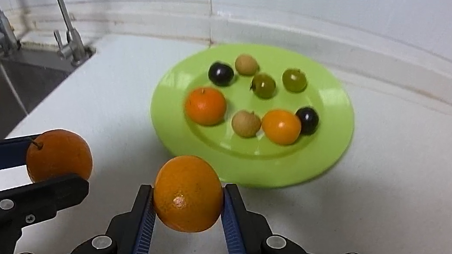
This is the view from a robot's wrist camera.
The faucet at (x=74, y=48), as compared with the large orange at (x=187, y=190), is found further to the left in the image.
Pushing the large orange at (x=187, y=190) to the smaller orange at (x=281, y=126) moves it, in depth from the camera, farther
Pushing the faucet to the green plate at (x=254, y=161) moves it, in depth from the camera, closer
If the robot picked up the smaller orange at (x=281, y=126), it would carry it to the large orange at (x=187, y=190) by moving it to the left in the frame.
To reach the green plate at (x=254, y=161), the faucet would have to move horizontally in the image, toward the right.
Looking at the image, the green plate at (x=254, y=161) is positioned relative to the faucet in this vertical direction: down.
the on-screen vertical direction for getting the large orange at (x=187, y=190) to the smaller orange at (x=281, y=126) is up
